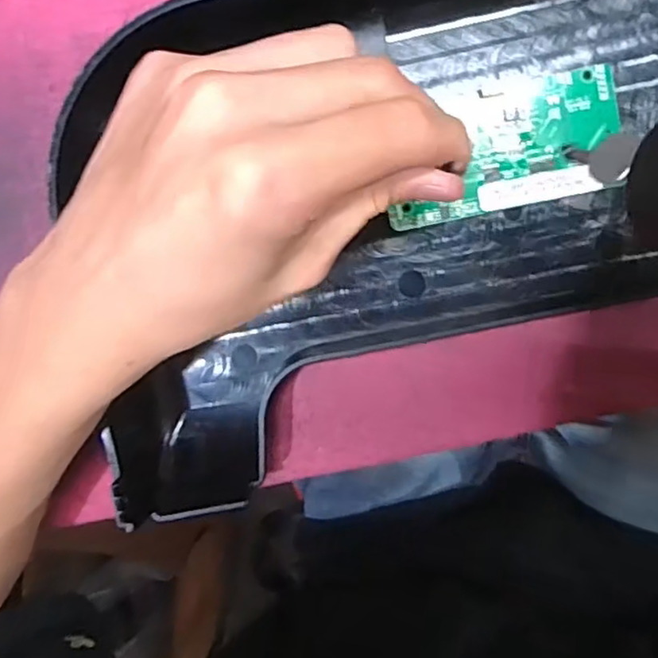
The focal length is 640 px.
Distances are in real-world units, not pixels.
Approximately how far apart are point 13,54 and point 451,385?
23.3 cm

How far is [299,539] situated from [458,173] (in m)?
0.454

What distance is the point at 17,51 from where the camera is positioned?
0.266m

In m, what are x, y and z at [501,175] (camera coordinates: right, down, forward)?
(0.069, -0.061, 0.249)

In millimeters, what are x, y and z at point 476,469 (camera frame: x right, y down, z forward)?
(112, 106, 491)

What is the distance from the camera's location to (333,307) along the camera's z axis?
270 mm

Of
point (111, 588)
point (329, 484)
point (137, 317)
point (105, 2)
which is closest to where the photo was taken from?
point (137, 317)

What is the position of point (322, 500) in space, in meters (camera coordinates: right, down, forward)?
(-0.005, 0.134, 0.515)

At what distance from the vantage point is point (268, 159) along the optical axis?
5.73 inches

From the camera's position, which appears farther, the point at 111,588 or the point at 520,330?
the point at 111,588

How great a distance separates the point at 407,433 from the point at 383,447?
0.012 metres

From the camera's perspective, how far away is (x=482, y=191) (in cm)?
25.2

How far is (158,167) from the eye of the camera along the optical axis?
0.520 feet

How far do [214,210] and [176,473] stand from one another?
0.152m

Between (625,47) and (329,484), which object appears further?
(329,484)

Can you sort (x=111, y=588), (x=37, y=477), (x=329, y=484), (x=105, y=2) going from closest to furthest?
(x=37, y=477) < (x=105, y=2) < (x=329, y=484) < (x=111, y=588)

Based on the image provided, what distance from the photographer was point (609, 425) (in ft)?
1.580

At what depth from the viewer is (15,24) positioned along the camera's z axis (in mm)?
265

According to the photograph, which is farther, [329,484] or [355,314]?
[329,484]

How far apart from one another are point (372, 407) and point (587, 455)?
0.275m

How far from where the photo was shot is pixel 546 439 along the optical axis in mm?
495

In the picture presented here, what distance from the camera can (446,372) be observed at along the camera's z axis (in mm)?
282

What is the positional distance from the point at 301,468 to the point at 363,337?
0.064 m
